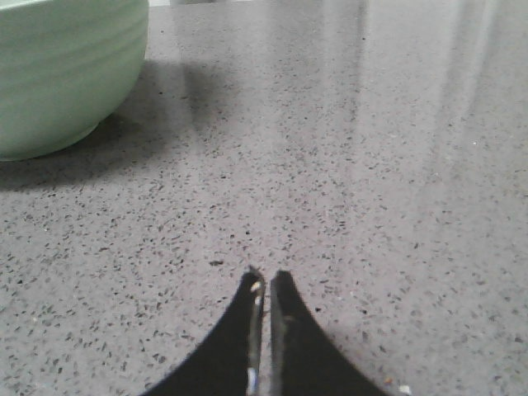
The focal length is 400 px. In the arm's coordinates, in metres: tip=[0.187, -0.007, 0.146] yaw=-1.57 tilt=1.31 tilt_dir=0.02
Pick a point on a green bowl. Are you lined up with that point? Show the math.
Green bowl: at (58, 74)
Where the gripper would land, going straight down: (279, 368)
Error right in the image ≈ -0.098 m
Error up in the image ≈ 0.120 m
Image right, in the arm's axes = (cos(yaw), sin(yaw)) = (cos(-1.57), sin(-1.57)) = (0.001, -1.000)
Image up, in the arm's axes = (-sin(yaw), cos(yaw)) = (1.000, 0.001)
Move = error right × image right + error up × image up = -0.098 × (0.001, -1.000) + 0.120 × (1.000, 0.001) = (0.120, 0.098) m
Goal = tip + move = (0.187, -0.007) + (0.120, 0.098) = (0.307, 0.091) m
Distance to move = √(0.120² + 0.098²) = 0.155 m
Lined up (within 0.02 m)? 0.155 ≥ 0.02, so no
